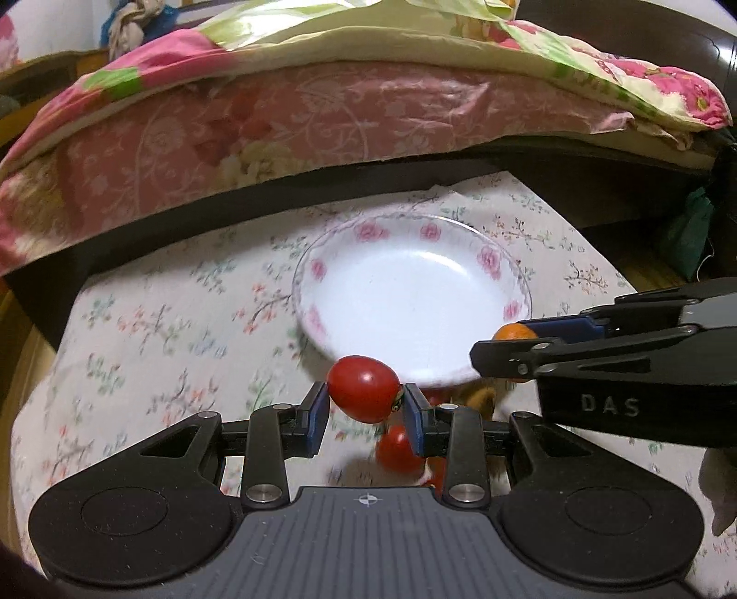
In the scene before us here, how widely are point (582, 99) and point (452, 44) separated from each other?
26.5 cm

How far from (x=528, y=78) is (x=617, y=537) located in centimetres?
51.7

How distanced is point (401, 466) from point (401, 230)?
214mm

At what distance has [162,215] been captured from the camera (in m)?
0.304

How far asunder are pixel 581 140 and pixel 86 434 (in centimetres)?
73.4

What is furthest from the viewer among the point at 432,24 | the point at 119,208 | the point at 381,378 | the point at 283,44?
the point at 432,24

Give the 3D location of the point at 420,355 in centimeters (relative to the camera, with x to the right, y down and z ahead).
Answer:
(3.8, 3.2, 24.2)

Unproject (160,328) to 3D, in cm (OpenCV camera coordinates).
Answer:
(-17.7, 1.5, 25.7)

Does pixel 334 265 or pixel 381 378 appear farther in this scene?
pixel 334 265

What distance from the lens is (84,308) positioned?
0.268 m

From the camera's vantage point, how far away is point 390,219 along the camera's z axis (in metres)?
0.315

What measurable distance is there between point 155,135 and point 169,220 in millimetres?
93

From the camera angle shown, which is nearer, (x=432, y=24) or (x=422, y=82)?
(x=422, y=82)

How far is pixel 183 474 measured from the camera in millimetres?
61

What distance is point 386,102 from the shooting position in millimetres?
321

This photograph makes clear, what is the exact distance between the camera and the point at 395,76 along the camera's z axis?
0.315 meters

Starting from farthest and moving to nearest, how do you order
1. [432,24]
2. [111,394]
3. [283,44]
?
[432,24], [283,44], [111,394]

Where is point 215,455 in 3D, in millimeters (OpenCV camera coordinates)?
(-41, 39, 81)

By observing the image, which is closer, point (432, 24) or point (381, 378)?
point (381, 378)

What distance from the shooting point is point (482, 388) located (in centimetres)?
20.8

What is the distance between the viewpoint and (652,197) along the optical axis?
0.623 meters

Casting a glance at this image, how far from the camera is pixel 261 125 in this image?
0.294 metres

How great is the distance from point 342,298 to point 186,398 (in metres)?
0.144
